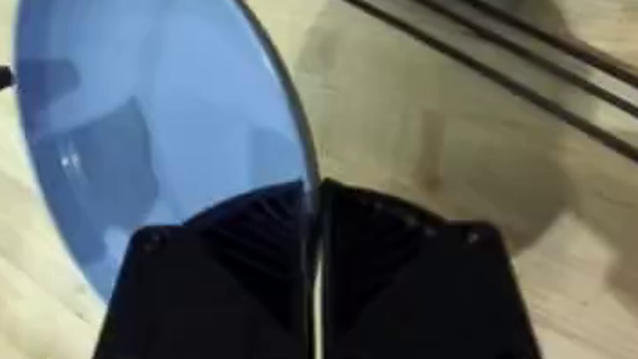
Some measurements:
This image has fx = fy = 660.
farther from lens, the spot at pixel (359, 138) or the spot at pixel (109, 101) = the spot at pixel (359, 138)
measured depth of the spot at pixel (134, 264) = 154 mm
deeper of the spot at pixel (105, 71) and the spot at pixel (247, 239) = the spot at pixel (105, 71)
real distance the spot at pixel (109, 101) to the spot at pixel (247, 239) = 101 mm
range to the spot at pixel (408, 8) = 367 mm
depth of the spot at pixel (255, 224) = 170 mm
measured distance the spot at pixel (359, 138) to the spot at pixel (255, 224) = 234 mm
